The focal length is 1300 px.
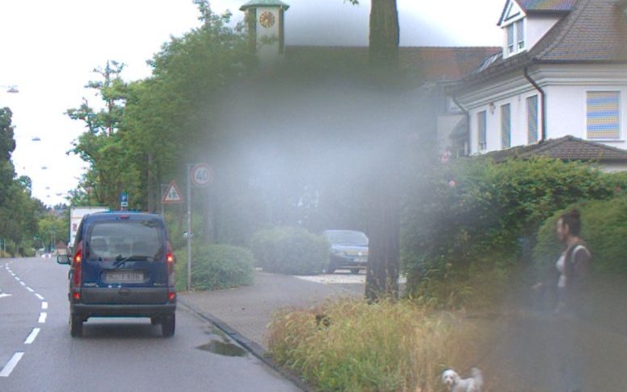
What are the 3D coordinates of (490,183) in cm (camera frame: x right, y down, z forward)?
(335, -22, 2529)

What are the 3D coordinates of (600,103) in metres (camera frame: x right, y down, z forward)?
(8.57, -2.65, 40.26)

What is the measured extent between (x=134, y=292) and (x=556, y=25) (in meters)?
27.1

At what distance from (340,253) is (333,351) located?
29737 millimetres

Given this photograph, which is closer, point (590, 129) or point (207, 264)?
point (207, 264)

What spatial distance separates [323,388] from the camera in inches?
480

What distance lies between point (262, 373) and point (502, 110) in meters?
31.2

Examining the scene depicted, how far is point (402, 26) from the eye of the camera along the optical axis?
14926 mm

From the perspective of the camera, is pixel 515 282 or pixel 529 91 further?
pixel 529 91

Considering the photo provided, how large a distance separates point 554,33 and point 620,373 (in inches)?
1196

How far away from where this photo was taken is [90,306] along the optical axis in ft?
61.2

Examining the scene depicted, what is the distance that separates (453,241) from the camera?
25300mm

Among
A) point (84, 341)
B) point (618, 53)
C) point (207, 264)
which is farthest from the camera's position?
point (618, 53)

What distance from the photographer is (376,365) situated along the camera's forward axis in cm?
1185

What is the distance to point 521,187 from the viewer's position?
2534cm

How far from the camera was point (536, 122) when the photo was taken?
41.3m

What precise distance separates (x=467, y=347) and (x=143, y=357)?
5519 millimetres

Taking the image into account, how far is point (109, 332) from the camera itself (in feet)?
66.5

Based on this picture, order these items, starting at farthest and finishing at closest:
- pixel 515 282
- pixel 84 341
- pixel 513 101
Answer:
1. pixel 513 101
2. pixel 515 282
3. pixel 84 341

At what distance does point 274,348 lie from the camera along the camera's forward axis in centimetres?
1599

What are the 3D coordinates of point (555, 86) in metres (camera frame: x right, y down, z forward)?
(7.20, -3.12, 39.96)

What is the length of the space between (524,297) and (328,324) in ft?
38.9
